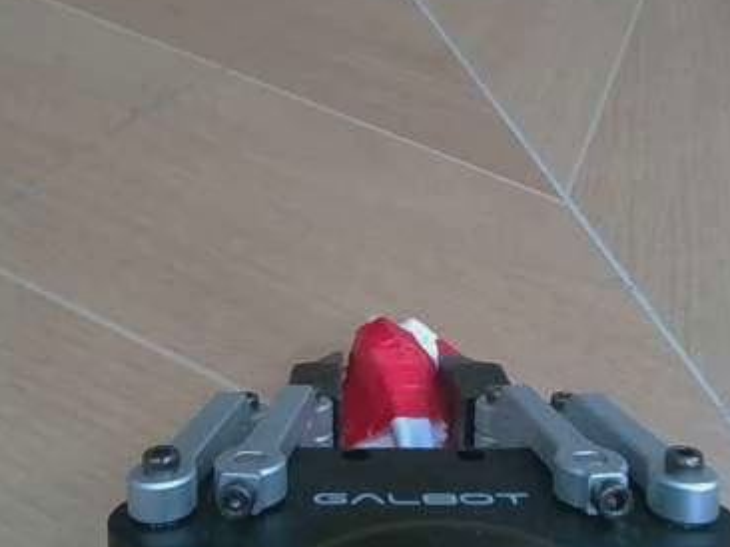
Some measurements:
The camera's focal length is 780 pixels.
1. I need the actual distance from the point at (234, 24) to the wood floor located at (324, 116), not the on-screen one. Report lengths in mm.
Approx. 72 mm.
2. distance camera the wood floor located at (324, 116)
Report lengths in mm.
Approx. 314 mm.
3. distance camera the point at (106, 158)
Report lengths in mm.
Approx. 279 mm.
